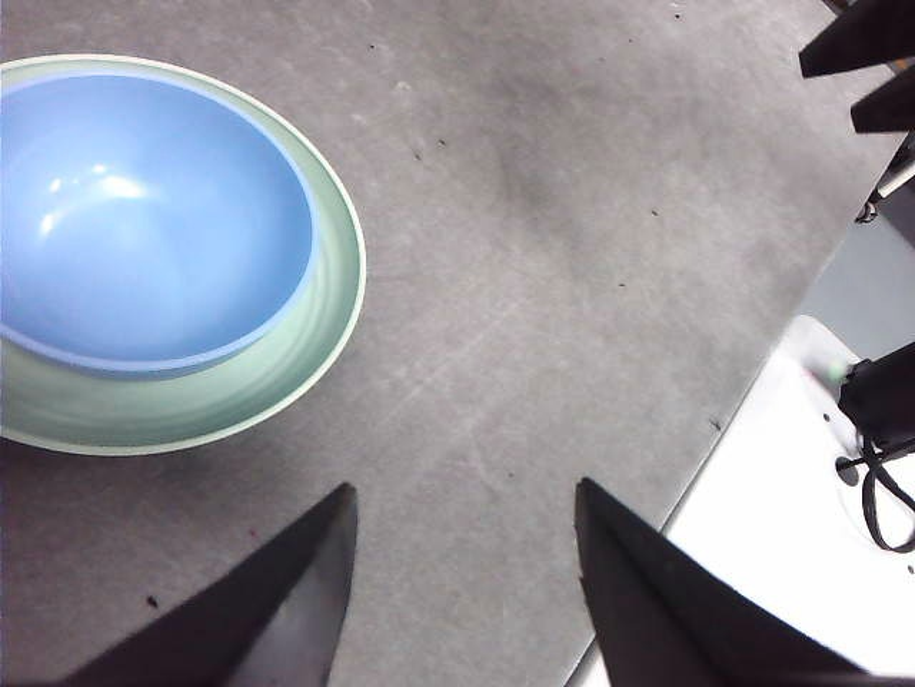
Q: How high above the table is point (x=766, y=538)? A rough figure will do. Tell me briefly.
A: Point (x=766, y=538) is 0 cm above the table.
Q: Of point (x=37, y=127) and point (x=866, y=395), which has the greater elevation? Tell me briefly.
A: The one that's higher is point (x=37, y=127).
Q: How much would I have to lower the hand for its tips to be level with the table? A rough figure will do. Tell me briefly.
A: The tool tip's height over the table is 18 cm.
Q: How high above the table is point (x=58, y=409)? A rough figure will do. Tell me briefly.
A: Relative to the table, the height of point (x=58, y=409) is 3 cm.
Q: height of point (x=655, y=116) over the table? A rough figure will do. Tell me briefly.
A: Measured up from the table, point (x=655, y=116) is at 0 cm.
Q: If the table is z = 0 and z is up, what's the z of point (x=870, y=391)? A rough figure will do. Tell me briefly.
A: Point (x=870, y=391) is 2 cm above the table.
